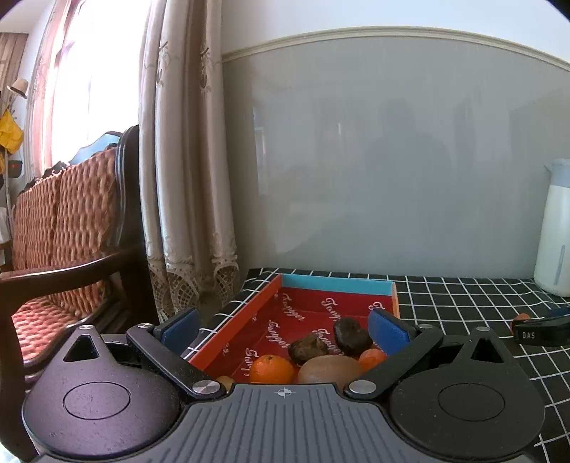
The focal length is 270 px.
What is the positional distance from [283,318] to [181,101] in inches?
18.92

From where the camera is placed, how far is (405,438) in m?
0.041

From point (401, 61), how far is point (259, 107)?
1.110 ft

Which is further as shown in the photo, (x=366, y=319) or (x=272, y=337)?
(x=366, y=319)

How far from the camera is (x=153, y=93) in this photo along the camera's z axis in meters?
0.455

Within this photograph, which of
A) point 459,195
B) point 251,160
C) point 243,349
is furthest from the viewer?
point 251,160

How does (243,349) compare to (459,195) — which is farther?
(459,195)

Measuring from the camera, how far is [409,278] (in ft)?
1.584

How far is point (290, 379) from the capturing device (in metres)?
0.213

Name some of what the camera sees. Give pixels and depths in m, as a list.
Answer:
- kiwi (330,369): 0.205 m
- curtain (185,178): 0.534 m
- red box (314,306): 0.381 m

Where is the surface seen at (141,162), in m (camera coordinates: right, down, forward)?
(-0.310, -0.182, 0.490)

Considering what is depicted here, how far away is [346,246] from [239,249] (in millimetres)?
261

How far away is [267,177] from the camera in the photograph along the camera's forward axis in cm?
58.7

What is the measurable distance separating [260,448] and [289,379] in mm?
188

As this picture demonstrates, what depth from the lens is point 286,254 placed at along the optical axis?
610mm

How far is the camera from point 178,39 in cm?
42.6

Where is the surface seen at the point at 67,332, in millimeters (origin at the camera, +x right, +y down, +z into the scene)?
(-496, 193, 432)

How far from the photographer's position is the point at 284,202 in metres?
0.586
